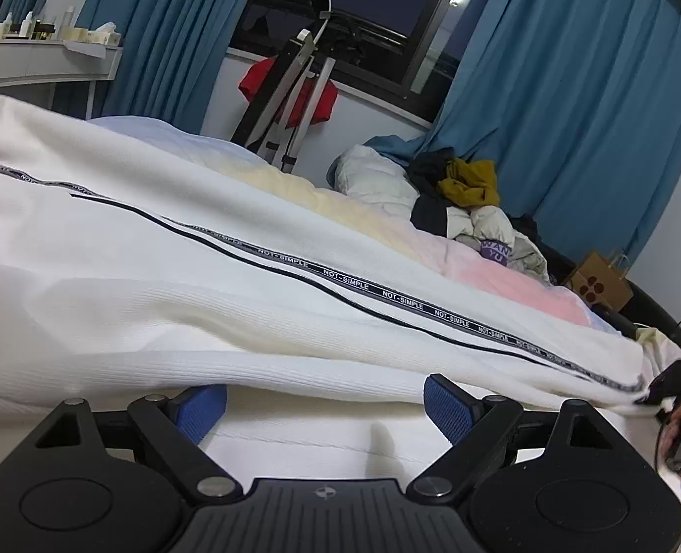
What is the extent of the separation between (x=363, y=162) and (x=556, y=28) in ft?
3.95

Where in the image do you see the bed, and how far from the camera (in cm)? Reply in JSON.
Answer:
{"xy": [362, 208], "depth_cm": 55.8}

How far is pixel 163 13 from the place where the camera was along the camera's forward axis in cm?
123.3

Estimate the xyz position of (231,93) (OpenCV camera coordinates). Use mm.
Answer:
(-485, -835, 1480)

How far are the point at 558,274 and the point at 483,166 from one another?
2.456 feet

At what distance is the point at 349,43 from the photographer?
1053 mm

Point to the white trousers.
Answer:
[234,263]

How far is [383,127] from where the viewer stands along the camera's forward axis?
1.52 metres

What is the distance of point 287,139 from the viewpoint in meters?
1.35

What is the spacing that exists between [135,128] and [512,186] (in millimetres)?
1575

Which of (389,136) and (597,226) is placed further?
(597,226)

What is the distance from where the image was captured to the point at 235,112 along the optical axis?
1515 mm

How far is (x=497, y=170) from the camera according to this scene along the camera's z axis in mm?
1545

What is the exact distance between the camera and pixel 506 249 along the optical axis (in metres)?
1.12

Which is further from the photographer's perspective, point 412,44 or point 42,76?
point 412,44

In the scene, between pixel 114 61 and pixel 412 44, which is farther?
pixel 412 44

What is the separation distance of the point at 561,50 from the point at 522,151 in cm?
56.0

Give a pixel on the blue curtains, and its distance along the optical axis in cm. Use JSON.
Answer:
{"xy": [570, 109], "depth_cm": 136.4}

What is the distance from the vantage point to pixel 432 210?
1140mm

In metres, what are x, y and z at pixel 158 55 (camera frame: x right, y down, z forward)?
(-0.809, -1.019, 1.318)
